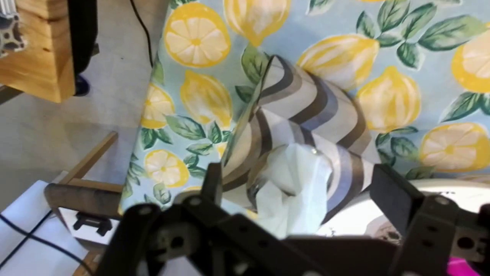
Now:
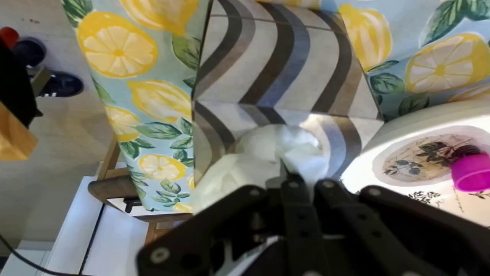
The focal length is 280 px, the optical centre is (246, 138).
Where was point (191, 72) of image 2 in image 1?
[247, 81]
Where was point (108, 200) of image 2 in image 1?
[60, 209]
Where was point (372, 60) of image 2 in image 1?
[400, 120]
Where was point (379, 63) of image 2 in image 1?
[404, 125]
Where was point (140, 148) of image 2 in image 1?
[157, 140]
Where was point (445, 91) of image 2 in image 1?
[449, 172]
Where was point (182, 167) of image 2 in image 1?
[186, 174]
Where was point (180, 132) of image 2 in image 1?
[205, 136]
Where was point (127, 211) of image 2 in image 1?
[74, 227]
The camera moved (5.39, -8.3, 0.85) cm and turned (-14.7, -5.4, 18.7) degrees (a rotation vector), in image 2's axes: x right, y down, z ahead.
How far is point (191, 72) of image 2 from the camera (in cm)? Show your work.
In image 1: (247, 81)
Lens distortion: small
With the camera's turn undone = (247, 81) rotated by (14.7, 5.4, -18.7) degrees = (242, 0)
Parallax in y = 0 − 72 = -72 px
Pixels from centre = 0 − 138 = -138 px
Depth = (focal length × move down − pixels from centre × move ahead) / parallax = (280 × (-8.3) − (-138) × 0.85) / (-72) = (-2324 − (-117.3)) / (-72) = -2206.7 / (-72) = 30.6 cm
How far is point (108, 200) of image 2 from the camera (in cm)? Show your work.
In image 1: (60, 209)
Lens distortion: small
With the camera's turn undone = (60, 209) rotated by (14.7, 5.4, -18.7) degrees = (122, 181)
Parallax in y = 181 − 200 = -19 px
Pixels from centre = 181 − 138 = 43 px
Depth = (focal length × move down − pixels from centre × move ahead) / parallax = (280 × (-8.3) − 43 × 0.85) / (-19) = (-2324 − 36.55) / (-19) = -2360.55 / (-19) = 124.2 cm
